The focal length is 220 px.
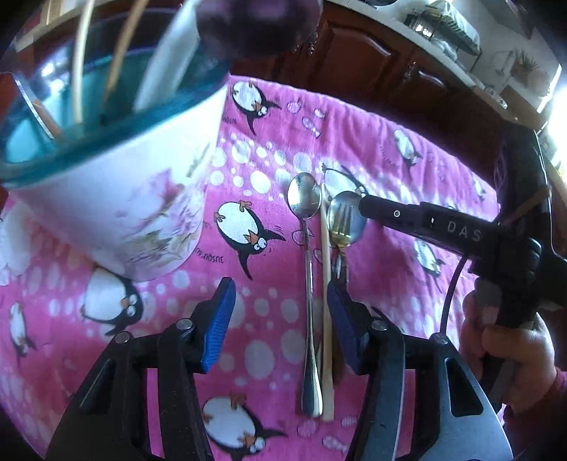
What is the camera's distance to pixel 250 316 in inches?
5.03

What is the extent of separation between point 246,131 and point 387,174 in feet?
0.529

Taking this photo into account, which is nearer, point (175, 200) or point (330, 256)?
point (175, 200)

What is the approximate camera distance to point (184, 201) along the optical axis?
84mm

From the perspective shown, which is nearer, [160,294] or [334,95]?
[160,294]

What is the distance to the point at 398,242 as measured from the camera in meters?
0.191

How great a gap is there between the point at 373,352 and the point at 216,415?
97mm

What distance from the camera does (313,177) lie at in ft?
0.647

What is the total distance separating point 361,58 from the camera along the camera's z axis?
0.546 meters

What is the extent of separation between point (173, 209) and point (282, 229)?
9.7 cm

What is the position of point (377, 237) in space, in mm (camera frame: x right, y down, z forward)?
(89, 5, 187)

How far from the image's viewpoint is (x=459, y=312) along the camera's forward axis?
0.163 metres

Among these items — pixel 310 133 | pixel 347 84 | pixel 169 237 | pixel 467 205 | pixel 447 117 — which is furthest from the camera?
pixel 447 117

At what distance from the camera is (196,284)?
0.130 meters

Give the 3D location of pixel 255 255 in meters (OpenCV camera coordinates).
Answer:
(-0.017, 0.017, 0.150)

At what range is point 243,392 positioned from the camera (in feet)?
0.332

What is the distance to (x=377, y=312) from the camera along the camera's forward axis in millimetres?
148

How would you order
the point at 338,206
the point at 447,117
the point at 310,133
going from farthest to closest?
1. the point at 447,117
2. the point at 310,133
3. the point at 338,206

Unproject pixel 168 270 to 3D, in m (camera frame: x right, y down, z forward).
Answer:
(-0.071, 0.024, 0.125)

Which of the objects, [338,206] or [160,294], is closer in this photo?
[160,294]

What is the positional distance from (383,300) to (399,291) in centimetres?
2.1

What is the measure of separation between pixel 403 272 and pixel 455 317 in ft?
0.291

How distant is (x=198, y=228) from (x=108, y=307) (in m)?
0.084
